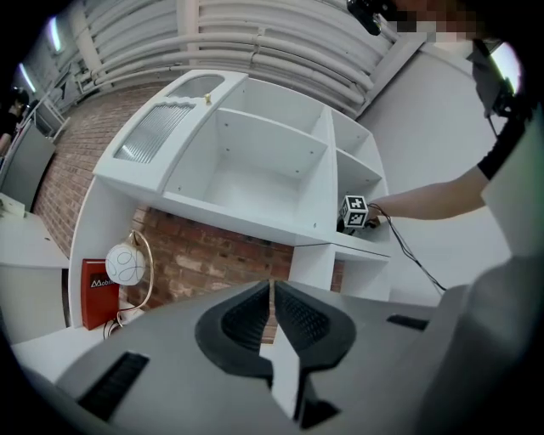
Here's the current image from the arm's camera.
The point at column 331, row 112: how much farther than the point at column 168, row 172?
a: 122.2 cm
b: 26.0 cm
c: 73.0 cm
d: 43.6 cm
b
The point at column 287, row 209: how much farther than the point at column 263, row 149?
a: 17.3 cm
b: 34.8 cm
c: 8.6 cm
c
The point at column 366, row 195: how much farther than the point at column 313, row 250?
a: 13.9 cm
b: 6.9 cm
a
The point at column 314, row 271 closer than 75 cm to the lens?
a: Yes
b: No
a
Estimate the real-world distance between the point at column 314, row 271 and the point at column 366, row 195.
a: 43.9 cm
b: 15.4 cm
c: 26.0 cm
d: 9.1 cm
a
